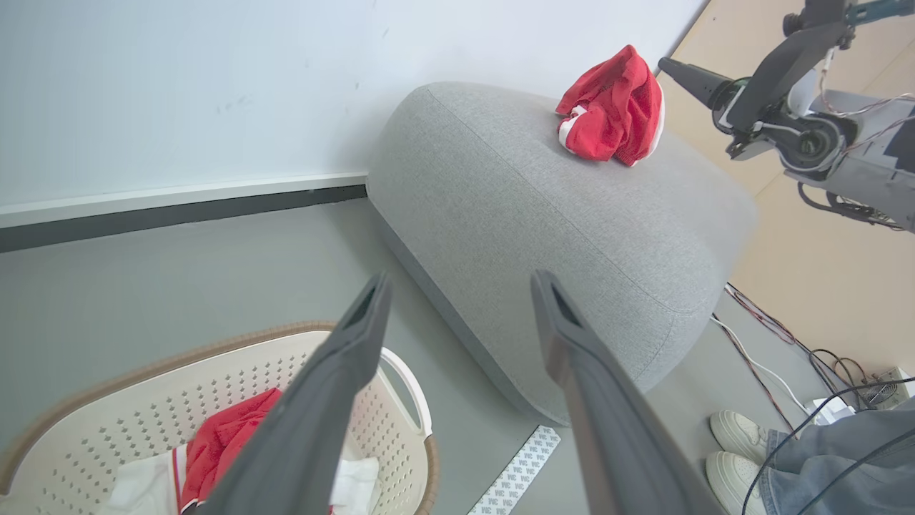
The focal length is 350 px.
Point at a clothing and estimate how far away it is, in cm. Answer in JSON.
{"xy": [611, 104], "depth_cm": 49.8}
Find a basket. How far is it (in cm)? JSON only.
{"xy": [131, 419], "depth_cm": 29.6}
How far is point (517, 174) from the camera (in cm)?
47.2
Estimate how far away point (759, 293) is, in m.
1.23
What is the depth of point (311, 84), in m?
0.55
